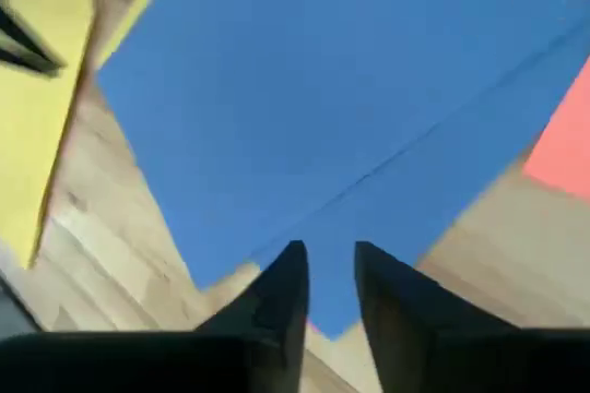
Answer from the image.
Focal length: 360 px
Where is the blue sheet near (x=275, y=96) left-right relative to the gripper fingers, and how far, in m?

Just about 0.030 m left.

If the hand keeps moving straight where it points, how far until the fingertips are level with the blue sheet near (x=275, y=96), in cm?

Roughly 17.2 cm ahead of the tips.

